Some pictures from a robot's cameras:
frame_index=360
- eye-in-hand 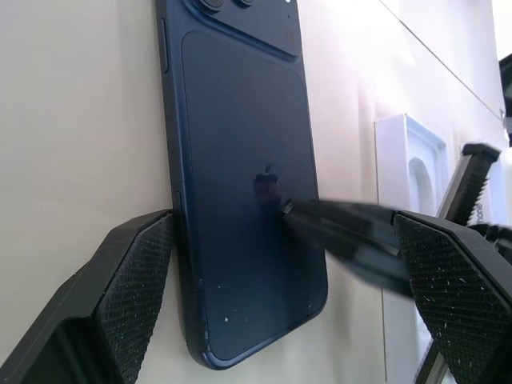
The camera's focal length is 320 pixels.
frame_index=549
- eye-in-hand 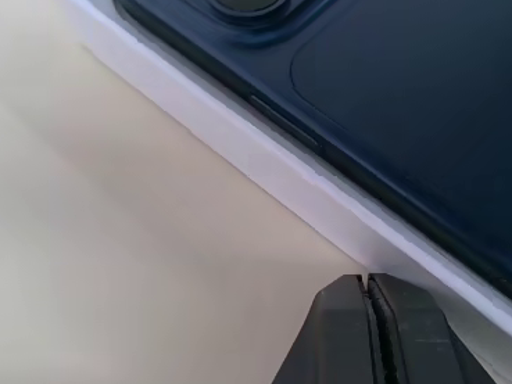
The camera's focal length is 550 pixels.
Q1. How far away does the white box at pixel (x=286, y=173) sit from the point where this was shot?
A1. Around 9.6 cm.

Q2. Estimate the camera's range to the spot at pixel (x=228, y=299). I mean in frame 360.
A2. Around 10.3 cm.

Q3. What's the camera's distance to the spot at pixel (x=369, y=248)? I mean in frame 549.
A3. Around 9.2 cm.

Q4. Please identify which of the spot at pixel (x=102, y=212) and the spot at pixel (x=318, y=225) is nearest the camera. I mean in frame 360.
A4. The spot at pixel (x=102, y=212).

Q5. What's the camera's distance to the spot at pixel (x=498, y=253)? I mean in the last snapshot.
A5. Around 8.0 cm.

